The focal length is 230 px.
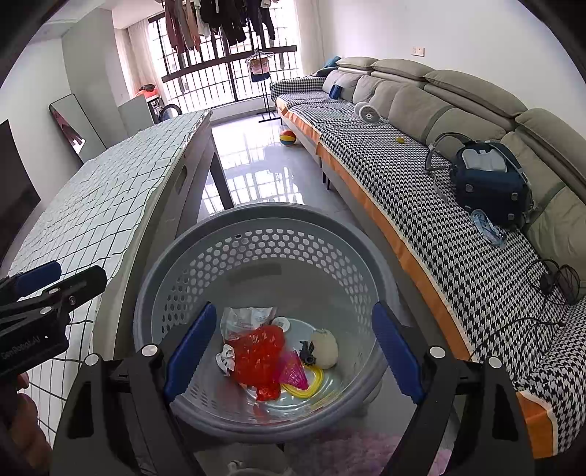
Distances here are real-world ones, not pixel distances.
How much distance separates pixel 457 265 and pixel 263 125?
2.993 metres

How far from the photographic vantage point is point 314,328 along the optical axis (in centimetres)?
39.3

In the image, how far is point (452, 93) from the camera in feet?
2.728

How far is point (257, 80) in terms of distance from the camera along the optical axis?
8.781ft

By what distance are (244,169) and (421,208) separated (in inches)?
63.56

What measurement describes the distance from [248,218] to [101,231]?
9.79 inches

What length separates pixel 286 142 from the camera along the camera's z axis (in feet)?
6.848

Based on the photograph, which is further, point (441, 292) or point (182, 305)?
point (441, 292)

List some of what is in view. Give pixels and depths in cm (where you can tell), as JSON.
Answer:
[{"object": "grey perforated basket", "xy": [190, 271], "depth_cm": 27.5}, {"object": "purple rug", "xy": [348, 454]}, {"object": "red plastic bag", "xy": [256, 355], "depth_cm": 33.0}, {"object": "yellow ring", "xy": [314, 385]}, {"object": "crumpled white wrapper", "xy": [245, 319], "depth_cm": 37.1}]

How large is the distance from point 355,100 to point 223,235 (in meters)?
1.999

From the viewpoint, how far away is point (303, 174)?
5.578ft

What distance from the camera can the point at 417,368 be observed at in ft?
0.203

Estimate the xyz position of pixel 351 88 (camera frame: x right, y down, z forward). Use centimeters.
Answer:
(55.1, -153.8, 170.0)

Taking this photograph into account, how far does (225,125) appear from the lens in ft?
10.014

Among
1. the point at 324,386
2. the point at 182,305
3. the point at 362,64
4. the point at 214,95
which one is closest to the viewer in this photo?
the point at 182,305

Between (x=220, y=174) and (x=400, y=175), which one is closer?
(x=400, y=175)

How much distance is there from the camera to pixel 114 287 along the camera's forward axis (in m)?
0.176

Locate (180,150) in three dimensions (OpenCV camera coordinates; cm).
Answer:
(-26.0, -22.6, 43.1)
